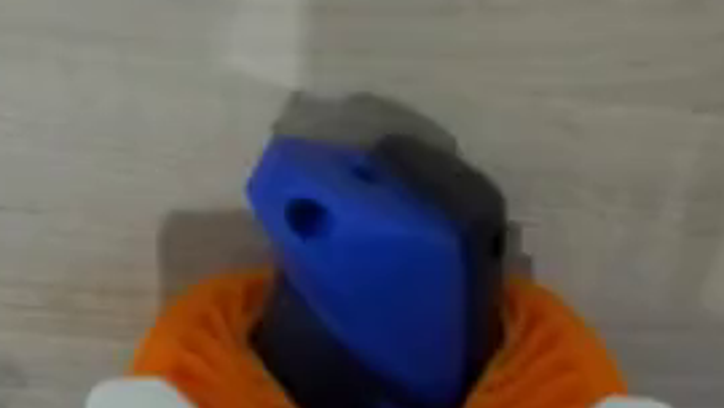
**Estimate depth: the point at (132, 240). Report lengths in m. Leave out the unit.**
0.189

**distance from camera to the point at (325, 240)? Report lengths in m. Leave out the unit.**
0.176

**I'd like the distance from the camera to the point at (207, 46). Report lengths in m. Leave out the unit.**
0.175

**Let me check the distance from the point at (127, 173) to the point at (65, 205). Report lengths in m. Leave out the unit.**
0.014

